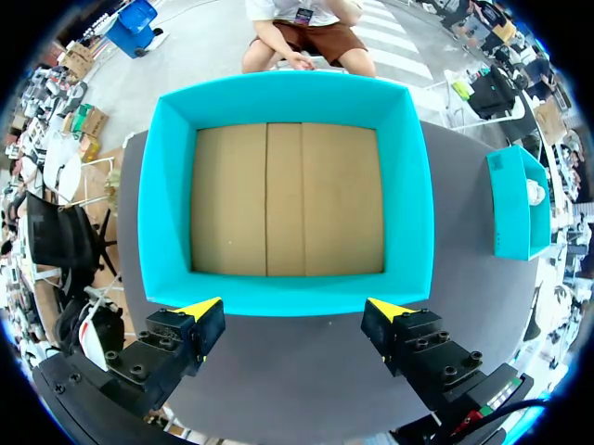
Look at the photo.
Depth ordering question: the spot at column 211, row 70 in front of the spot at column 197, row 130 relative to the camera? Format: JSON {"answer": false}
am i right that the spot at column 158, row 228 is further from camera than the spot at column 283, row 335
Format: JSON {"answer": false}
Tell me the distance between the camera and the spot at column 286, row 233. Report lengths in centimetres. A rough figure will do. Format: JSON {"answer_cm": 33}
Give the 3D distance separating the spot at column 212, row 228 and the spot at column 211, row 70. Report lengths in centimetres. A rough figure will do. Format: JSON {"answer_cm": 155}
Let me know the depth of the spot at column 212, row 228. Report lengths in centimetres. A rough figure will do. Format: JSON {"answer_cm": 33}
